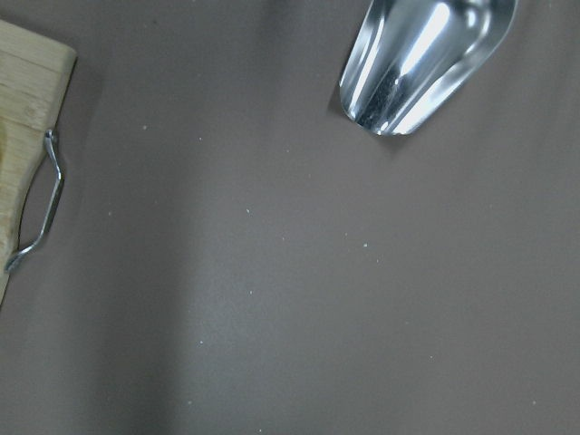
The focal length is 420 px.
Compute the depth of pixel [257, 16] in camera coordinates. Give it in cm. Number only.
31.9
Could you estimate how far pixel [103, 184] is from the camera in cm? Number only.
32.8
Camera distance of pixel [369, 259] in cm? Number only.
35.4
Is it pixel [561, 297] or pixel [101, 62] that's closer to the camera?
pixel [101, 62]
